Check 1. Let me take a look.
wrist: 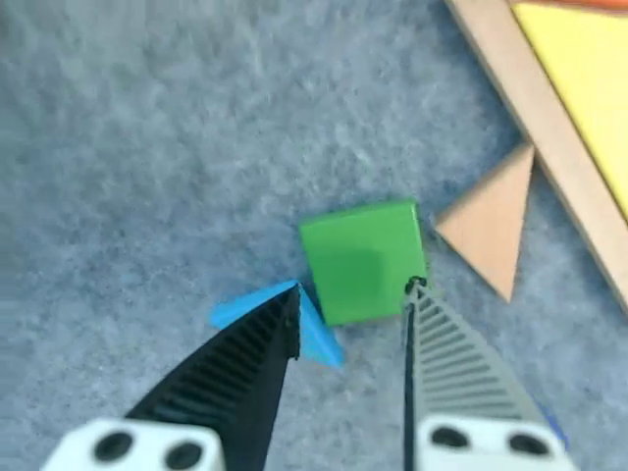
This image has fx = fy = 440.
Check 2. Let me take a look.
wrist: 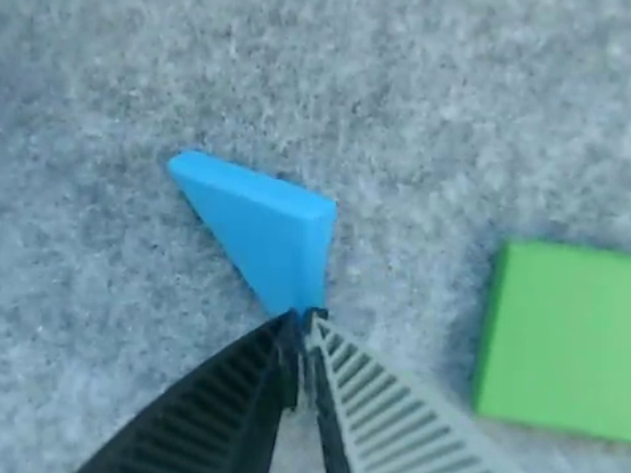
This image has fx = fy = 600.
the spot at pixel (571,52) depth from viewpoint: 11 cm
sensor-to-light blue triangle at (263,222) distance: 12 cm
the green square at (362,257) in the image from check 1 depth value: 13 cm
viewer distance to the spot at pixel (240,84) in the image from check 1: 13 cm
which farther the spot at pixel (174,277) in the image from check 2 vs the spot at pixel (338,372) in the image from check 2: The spot at pixel (174,277) in the image from check 2
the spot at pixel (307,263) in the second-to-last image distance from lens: 15 cm
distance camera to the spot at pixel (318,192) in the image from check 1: 14 cm
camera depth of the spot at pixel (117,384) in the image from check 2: 14 cm
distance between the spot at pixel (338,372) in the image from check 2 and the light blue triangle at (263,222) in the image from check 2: 3 cm
